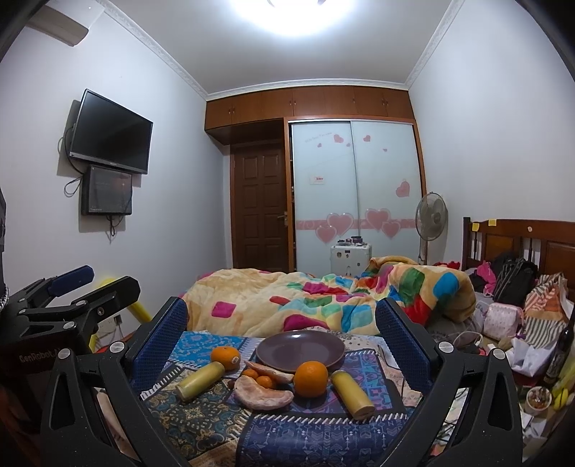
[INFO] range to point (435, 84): 135.8 cm.
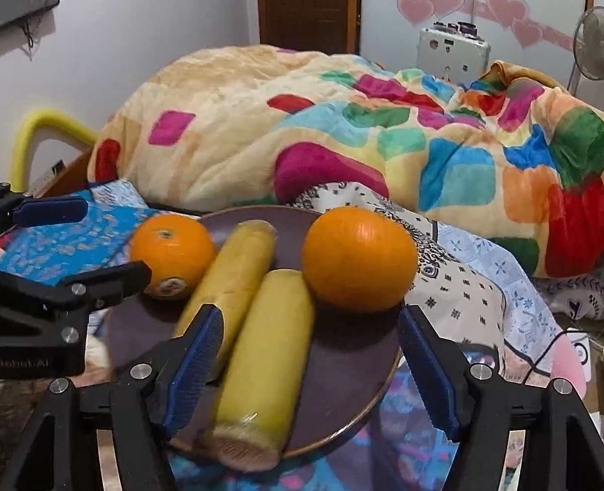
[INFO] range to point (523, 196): 34.8 cm.
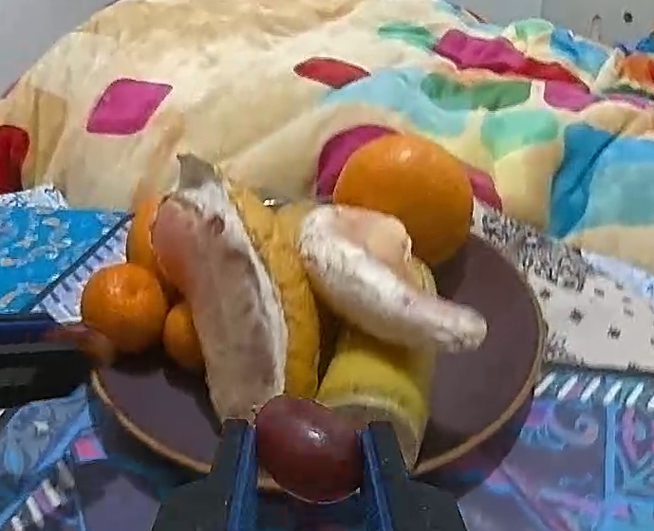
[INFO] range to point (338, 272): 18.3 cm.
